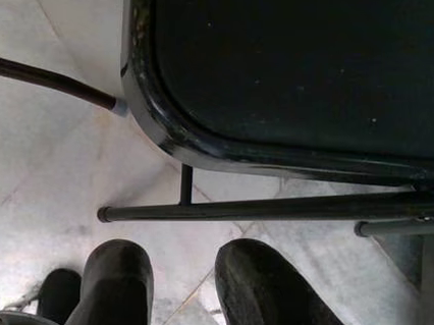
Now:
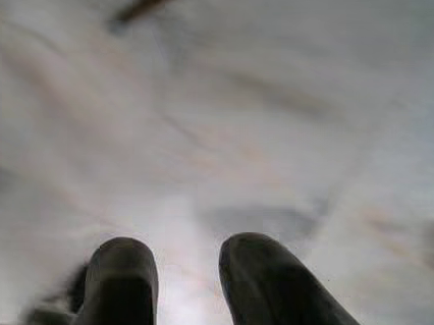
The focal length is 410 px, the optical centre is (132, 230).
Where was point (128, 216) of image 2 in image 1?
hidden
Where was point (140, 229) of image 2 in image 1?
hidden
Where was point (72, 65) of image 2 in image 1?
hidden
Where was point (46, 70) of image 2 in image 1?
hidden
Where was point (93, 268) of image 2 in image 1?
on the gripper
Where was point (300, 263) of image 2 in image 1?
on the gripper
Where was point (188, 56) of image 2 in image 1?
hidden
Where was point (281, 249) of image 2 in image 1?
on the gripper
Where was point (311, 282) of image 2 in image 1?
on the gripper
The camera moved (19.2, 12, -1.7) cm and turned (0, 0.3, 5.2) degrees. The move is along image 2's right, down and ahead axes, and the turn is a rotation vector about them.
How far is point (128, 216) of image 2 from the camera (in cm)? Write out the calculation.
In image 1: hidden, so can't triangulate
Depth ≈ 64.0 cm
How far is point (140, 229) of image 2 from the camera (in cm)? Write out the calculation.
In image 1: hidden, so can't triangulate
Depth ≈ 64.3 cm
